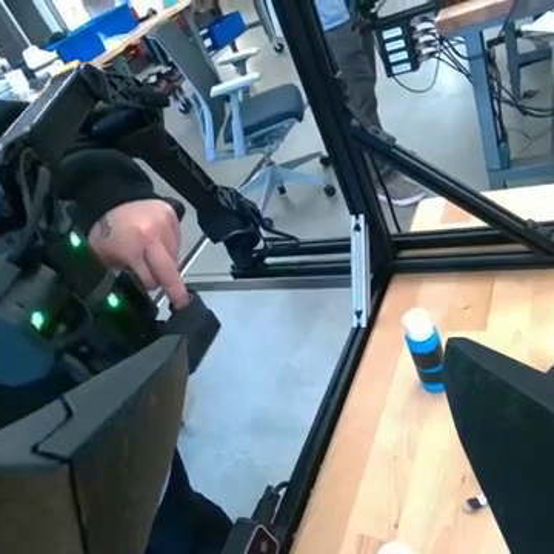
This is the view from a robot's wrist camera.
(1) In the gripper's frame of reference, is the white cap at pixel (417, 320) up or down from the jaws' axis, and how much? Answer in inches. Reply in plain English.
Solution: Move 6.6 in down.
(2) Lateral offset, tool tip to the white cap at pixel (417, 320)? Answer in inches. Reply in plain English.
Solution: Estimate: 5.3 in to the right.
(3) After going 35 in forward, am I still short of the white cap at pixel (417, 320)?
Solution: no
